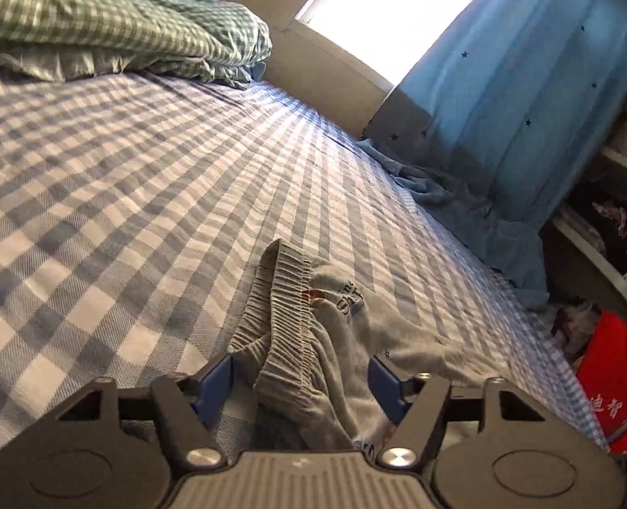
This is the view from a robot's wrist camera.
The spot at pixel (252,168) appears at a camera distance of 15.6 in.
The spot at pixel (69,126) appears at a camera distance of 9.0 in.
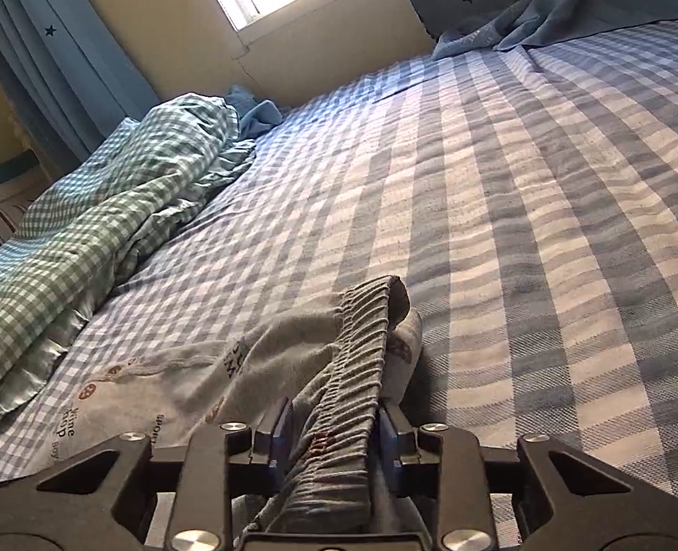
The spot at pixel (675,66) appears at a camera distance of 16.0 in.
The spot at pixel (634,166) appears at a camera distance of 11.7 in.
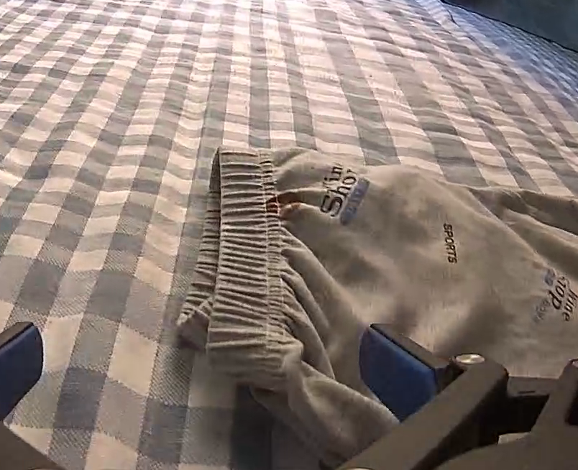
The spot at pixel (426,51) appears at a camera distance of 23.5 in.
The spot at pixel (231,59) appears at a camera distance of 17.1 in.
